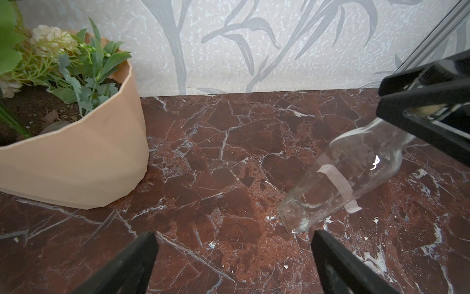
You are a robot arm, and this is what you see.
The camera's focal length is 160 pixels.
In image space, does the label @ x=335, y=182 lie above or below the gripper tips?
above
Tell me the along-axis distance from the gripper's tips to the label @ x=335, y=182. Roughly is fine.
8 cm
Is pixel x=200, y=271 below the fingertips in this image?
yes
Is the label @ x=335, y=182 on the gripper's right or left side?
right
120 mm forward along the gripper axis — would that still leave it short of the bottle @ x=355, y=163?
no
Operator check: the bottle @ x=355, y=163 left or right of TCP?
right
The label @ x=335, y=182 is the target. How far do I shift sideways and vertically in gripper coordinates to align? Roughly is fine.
11 cm to the right, 2 cm down
